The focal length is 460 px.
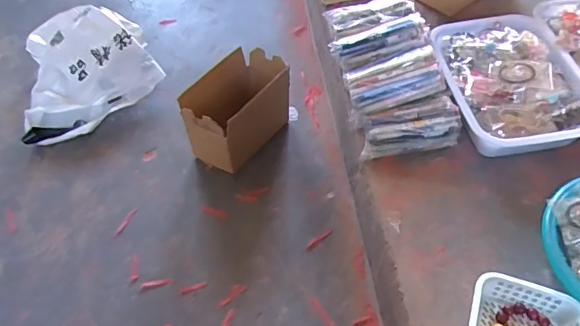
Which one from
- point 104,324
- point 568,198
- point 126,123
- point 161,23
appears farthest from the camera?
point 161,23

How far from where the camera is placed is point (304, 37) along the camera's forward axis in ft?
4.03

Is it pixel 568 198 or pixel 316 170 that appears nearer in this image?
pixel 568 198

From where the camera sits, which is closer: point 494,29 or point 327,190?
point 494,29

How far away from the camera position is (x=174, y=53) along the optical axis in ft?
3.96

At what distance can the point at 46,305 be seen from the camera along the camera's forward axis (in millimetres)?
845

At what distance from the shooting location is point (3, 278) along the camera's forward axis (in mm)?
883

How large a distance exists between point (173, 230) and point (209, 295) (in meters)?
0.16

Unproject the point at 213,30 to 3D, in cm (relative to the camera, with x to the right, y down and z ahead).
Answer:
(-21.1, -36.3, 125.6)

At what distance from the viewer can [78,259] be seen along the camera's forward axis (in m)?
0.89

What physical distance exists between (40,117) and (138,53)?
26.2cm

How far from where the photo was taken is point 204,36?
4.066 ft

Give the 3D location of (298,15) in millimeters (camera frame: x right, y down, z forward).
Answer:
(24, -408, 1271)

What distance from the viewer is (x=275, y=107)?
960 millimetres

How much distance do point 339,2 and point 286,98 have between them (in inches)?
9.82

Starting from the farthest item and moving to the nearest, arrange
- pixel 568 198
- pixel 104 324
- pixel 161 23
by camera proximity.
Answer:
pixel 161 23 → pixel 104 324 → pixel 568 198

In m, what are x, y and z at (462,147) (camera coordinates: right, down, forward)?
(0.296, -0.026, 0.803)

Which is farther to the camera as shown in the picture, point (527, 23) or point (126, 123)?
point (126, 123)

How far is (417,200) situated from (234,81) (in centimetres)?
44.2

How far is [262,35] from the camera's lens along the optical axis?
4.075 ft

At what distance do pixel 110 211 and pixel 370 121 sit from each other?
56.3cm

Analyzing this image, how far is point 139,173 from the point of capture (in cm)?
100.1

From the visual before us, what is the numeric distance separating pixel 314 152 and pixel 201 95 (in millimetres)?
283
